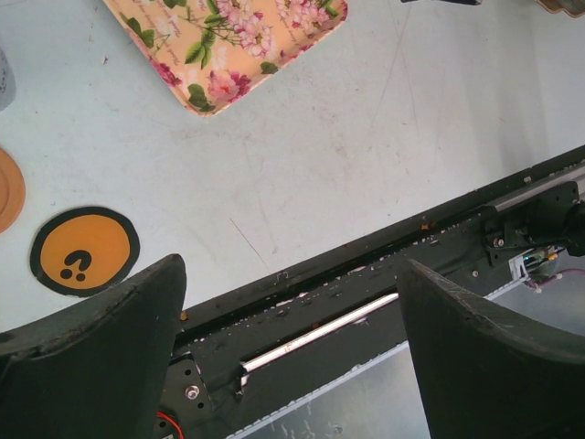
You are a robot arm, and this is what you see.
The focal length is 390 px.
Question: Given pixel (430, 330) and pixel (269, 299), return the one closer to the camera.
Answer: pixel (430, 330)

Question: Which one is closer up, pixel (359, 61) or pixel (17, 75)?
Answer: pixel (17, 75)

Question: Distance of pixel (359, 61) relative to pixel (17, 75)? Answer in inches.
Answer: 13.3

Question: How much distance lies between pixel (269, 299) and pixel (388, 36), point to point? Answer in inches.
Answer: 13.3

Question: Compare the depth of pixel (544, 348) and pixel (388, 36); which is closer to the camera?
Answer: pixel (544, 348)

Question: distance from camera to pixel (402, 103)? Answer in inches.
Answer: 18.9

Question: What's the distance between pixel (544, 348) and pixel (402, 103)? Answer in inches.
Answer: 17.9

